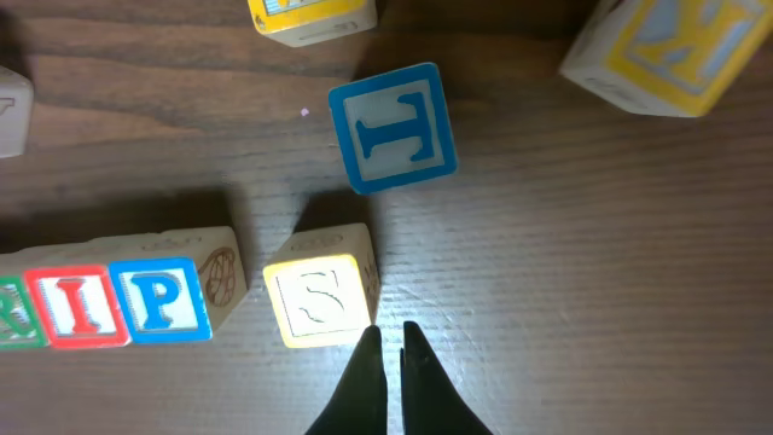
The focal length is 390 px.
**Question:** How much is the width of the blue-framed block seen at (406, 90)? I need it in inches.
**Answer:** 1.2

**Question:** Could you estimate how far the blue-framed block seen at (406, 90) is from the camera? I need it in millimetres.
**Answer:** 102

